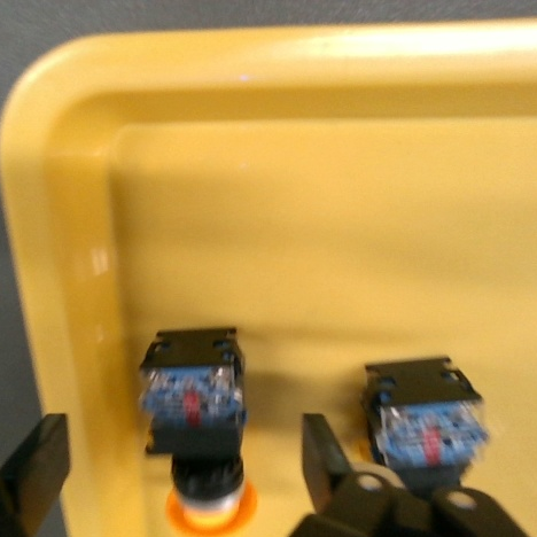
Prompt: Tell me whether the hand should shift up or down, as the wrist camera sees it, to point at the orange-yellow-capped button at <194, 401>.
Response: up

